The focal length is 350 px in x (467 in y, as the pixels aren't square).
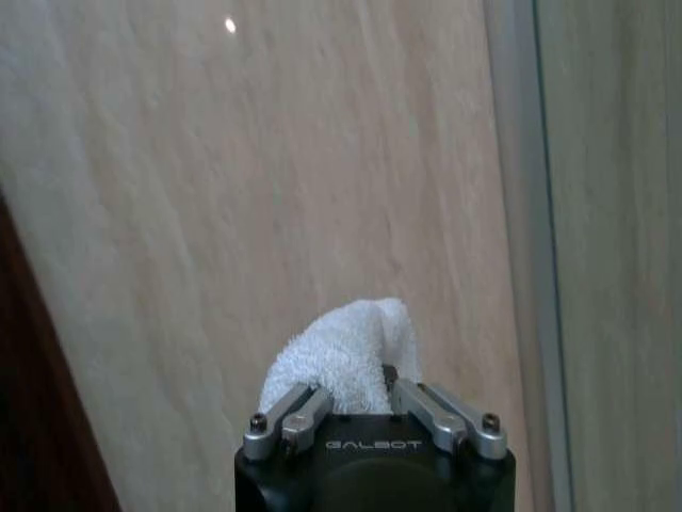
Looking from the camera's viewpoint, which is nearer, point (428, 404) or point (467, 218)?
point (428, 404)

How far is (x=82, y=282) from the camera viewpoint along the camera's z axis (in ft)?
1.130

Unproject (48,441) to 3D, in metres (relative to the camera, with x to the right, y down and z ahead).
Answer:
(-0.298, 0.134, 0.347)

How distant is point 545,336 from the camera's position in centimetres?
39.8

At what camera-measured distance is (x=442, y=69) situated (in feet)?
1.216

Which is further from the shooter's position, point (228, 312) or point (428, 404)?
point (228, 312)

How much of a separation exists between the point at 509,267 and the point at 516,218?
0.048 m

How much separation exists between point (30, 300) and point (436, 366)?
0.425 metres

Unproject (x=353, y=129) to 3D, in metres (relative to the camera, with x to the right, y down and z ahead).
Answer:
(0.009, -0.105, 0.365)

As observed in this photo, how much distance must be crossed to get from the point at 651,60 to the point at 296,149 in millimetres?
413

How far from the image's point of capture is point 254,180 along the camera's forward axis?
0.357 m

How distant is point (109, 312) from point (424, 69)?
1.242ft

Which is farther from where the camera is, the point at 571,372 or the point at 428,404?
the point at 571,372

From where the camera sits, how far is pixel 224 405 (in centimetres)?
38.7

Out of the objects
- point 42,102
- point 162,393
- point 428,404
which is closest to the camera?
point 428,404

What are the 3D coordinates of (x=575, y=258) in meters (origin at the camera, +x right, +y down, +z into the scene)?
(0.267, -0.004, 0.398)

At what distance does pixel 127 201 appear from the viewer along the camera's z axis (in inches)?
13.40

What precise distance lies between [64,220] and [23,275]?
0.168 ft

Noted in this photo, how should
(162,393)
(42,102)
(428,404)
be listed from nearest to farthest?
(428,404), (42,102), (162,393)

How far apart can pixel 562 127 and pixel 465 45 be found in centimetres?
12.3

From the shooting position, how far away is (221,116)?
1.125 feet

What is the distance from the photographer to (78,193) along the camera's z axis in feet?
1.091

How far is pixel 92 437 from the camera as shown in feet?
1.199
